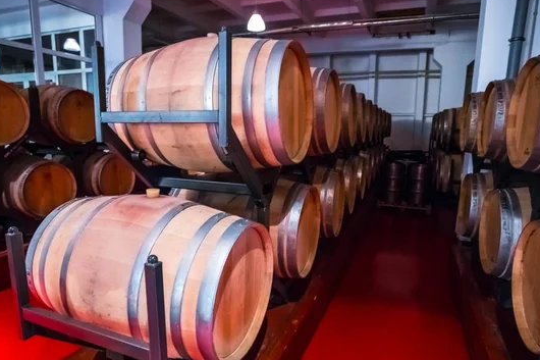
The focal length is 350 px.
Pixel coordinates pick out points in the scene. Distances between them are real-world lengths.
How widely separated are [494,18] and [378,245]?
2.96 metres

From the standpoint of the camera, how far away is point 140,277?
1338 millimetres

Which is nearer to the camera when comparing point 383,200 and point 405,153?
point 383,200

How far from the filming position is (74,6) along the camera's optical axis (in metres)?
6.23

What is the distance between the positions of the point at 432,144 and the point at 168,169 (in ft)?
26.2

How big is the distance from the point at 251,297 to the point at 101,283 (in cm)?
66

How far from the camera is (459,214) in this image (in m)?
3.51

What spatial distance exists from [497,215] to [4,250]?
444 centimetres

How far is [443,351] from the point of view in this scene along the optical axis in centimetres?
247

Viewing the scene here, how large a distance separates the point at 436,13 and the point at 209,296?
8.77 metres

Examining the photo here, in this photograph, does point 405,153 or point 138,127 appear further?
point 405,153

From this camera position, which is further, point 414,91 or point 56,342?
point 414,91

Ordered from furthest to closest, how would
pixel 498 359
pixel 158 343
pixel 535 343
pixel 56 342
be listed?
pixel 56 342
pixel 498 359
pixel 535 343
pixel 158 343

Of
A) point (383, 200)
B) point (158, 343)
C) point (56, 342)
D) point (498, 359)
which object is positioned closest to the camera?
point (158, 343)

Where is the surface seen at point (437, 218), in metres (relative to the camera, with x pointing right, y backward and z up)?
(2.89, -6.03, -0.67)

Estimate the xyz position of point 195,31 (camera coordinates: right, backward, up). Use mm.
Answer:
(-2179, -10509, 4333)

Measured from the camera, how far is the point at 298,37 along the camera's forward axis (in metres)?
10.5

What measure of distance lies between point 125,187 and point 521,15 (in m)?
5.09

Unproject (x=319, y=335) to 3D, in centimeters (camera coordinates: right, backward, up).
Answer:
(38, -265, -117)

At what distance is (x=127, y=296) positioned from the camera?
1344 mm

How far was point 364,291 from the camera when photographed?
340 cm

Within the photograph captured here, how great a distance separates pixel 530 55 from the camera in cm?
379

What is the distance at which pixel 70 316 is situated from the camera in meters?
1.54
